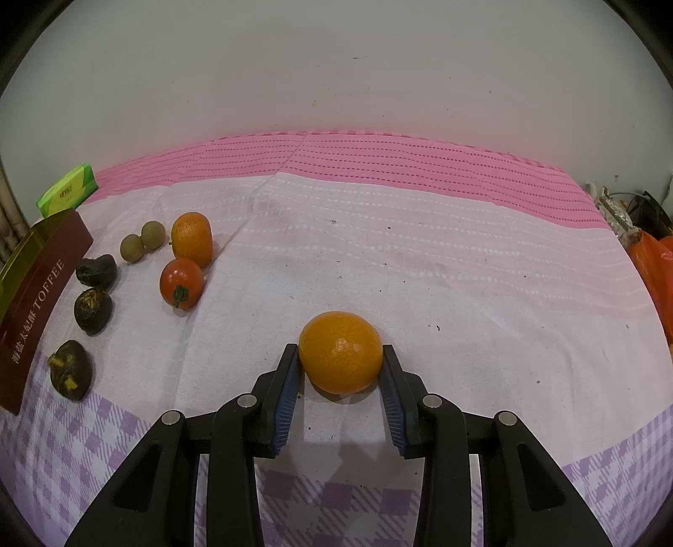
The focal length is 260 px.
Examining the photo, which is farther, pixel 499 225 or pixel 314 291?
pixel 499 225

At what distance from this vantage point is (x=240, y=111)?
319mm

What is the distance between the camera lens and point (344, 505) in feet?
0.267

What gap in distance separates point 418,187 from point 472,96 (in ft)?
0.674

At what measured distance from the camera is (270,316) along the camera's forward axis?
14.2 centimetres

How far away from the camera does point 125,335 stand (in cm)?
13.2

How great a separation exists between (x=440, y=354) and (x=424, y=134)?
33.1cm

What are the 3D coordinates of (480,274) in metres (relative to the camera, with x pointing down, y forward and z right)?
(-0.007, 0.165, 0.102)

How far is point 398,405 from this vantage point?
0.080m

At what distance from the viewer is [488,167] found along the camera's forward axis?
0.915 ft

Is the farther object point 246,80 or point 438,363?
point 246,80

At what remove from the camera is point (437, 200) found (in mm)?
225

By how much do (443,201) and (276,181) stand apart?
16.3cm

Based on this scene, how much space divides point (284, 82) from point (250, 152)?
0.398ft

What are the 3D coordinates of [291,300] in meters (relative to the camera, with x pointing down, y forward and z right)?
(0.010, 0.149, -0.027)

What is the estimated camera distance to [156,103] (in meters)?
0.289

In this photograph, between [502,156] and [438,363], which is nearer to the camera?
[438,363]

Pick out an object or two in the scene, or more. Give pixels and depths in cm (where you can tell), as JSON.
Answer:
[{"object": "orange bag", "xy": [656, 269]}, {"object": "red tomato", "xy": [182, 283], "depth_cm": 13.1}]
